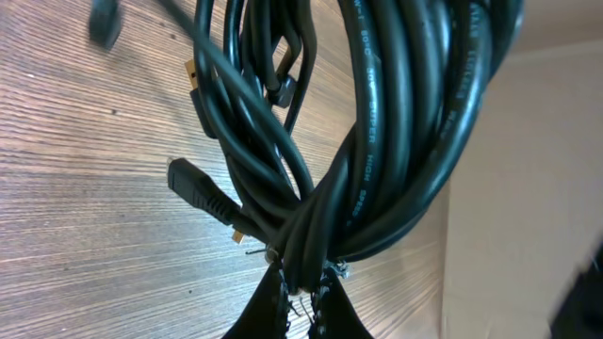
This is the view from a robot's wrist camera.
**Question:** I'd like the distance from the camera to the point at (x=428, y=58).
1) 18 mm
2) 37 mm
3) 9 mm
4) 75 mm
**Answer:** 4

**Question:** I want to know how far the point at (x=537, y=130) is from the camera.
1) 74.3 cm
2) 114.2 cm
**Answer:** 1

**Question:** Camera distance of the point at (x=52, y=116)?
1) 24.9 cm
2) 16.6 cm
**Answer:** 2

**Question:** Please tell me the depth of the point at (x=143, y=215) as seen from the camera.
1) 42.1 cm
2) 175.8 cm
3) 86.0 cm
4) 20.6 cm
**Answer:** 4

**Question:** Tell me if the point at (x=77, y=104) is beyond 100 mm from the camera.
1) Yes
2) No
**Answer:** 1

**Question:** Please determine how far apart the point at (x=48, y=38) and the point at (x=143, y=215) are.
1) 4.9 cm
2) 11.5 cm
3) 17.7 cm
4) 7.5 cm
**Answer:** 2

